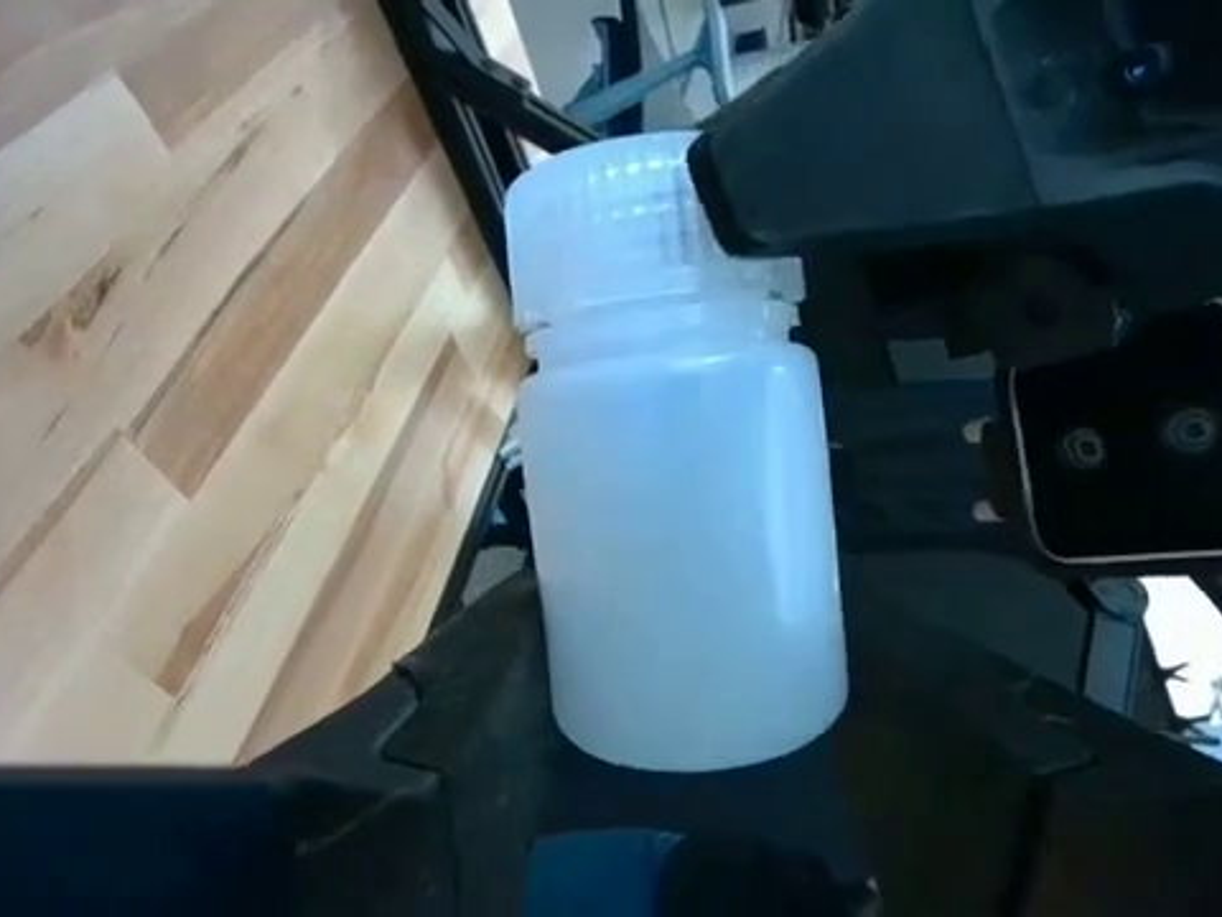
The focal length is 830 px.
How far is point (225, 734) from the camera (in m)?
0.344
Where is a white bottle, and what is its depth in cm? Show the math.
Position in the image: (681, 472)
Edges: (640, 137), (708, 770)
Apparent size = sqrt((708 - 640)^2 + (770 - 137)^2) = 637 px
Real size ≈ 6.5 cm
Depth = focal length * real size / apparent size = 830 * 6.5 / 637 = 8.5 cm
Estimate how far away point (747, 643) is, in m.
0.084
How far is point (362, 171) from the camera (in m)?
0.454
